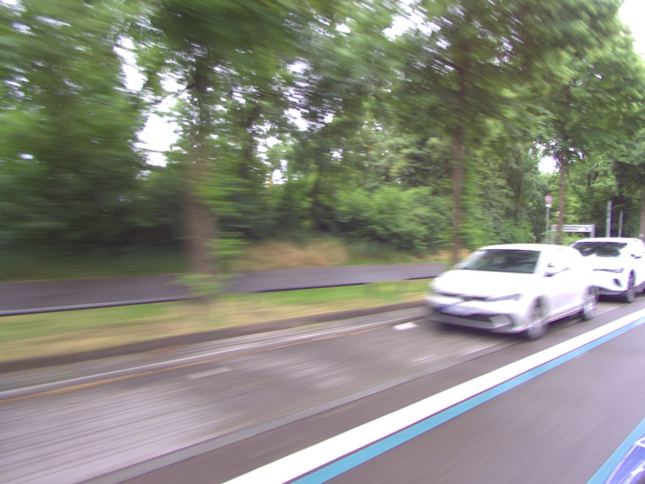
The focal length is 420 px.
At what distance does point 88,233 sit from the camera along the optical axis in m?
11.1

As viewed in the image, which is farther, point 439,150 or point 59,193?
point 439,150

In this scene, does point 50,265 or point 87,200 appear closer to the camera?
point 50,265

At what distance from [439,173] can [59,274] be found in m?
22.6

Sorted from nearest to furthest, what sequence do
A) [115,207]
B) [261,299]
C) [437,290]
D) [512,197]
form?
1. [437,290]
2. [261,299]
3. [115,207]
4. [512,197]

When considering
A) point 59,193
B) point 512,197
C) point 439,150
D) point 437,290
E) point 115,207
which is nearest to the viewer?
point 437,290

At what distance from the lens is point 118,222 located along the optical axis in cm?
1381

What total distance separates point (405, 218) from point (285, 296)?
11.1 m

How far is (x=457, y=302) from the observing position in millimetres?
6618

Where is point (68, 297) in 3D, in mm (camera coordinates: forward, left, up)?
(7631, 4720, -983)

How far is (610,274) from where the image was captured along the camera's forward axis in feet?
34.0

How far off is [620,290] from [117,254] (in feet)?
42.5

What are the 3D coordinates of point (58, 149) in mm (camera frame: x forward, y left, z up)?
(10683, 6873, 2317)

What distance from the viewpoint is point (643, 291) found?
12.7m

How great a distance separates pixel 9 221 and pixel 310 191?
11.3 meters

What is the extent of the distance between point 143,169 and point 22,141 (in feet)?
13.6

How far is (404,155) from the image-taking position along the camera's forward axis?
2494 centimetres

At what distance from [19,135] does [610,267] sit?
1488 centimetres

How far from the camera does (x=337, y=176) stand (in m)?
19.3

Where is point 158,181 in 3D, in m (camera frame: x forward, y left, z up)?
(12.00, 4.78, 1.68)

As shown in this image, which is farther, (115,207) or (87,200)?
(115,207)

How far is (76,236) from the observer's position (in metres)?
10.5

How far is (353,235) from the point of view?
1964cm
